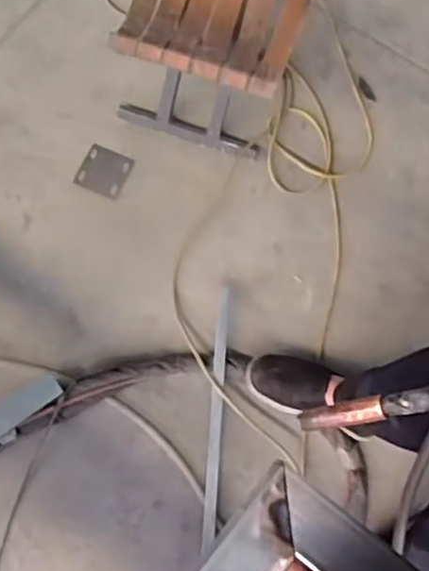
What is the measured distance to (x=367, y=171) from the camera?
146.3 cm

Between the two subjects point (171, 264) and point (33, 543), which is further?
point (171, 264)

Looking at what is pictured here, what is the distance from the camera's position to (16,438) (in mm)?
1262

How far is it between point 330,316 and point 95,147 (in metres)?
0.623

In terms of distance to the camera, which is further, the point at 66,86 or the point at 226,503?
the point at 66,86

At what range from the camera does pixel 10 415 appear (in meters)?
1.261

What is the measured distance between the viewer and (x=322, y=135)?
1.495 metres

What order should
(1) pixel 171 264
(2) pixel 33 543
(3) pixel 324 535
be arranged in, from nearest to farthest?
(3) pixel 324 535 < (2) pixel 33 543 < (1) pixel 171 264

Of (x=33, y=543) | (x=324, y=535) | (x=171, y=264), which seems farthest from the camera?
(x=171, y=264)

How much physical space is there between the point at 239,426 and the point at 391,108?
798 millimetres

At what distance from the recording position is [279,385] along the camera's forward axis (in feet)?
4.057

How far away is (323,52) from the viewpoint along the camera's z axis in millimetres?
1570

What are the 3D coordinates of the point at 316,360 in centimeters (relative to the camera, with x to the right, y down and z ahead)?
(20.0, 14.7, 135.1)

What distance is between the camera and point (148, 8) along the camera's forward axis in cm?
123.3

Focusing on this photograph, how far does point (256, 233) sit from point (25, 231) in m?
0.497

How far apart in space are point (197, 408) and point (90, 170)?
1.854 ft

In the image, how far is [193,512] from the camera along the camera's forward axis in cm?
126.5

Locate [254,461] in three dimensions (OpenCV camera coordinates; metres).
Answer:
(0.075, 0.333, 1.293)

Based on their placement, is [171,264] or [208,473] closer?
[208,473]

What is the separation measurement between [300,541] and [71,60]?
1266mm

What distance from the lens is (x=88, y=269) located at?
1.389 meters

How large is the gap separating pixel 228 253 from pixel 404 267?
1.224ft

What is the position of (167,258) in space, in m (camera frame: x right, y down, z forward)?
(-0.099, -0.058, 1.415)
